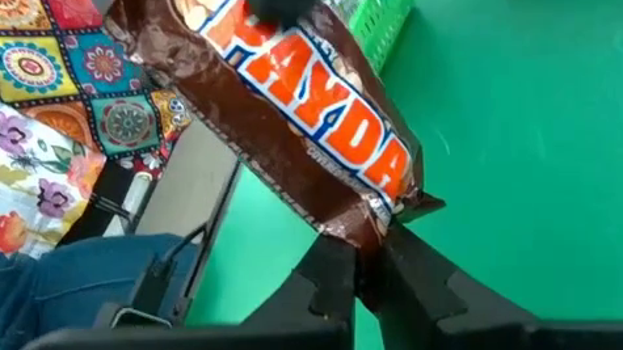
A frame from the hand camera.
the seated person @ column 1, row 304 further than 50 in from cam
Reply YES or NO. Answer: NO
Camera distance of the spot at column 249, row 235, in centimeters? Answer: about 32.6 cm
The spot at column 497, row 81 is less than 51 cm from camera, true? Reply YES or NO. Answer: YES
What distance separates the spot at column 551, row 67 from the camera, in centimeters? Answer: about 24.4 cm
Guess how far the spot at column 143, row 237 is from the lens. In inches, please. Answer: about 27.9 in
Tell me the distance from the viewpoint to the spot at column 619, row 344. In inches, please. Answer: about 1.3 in
